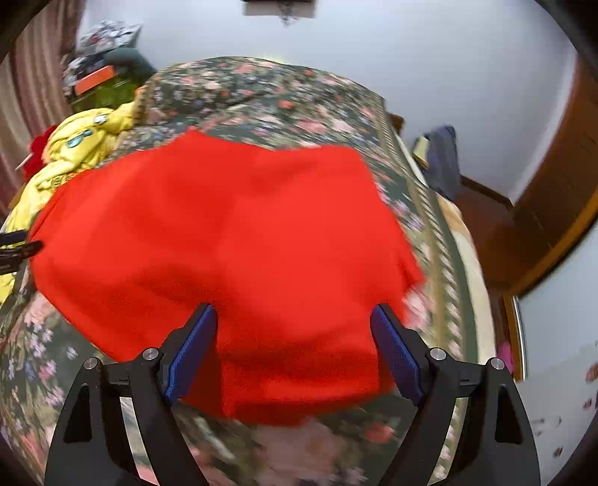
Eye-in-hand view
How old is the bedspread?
I can't tell the bedspread's age from the photo.

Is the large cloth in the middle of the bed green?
No, the large cloth in the middle of the bed is red.

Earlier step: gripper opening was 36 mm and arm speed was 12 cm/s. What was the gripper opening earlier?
36 mm

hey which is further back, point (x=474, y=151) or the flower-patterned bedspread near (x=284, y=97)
point (x=474, y=151)

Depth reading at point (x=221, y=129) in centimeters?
around 28.0 cm

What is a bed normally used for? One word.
Sleeping

